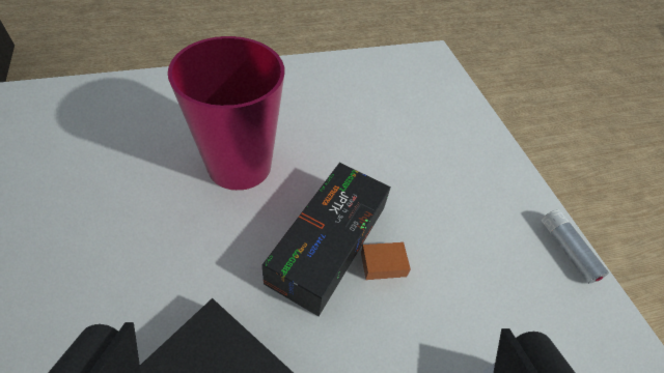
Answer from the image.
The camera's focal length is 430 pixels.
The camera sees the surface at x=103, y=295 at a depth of 318 millimetres.
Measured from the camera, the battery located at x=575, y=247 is 363 millimetres away.
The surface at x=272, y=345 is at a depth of 307 millimetres.
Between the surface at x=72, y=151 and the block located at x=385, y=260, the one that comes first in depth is the block located at x=385, y=260.
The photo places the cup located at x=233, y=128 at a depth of 313 millimetres.
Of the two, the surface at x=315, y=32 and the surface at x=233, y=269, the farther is the surface at x=315, y=32.
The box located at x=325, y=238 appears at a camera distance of 325 millimetres.
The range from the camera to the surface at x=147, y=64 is 1778 millimetres.
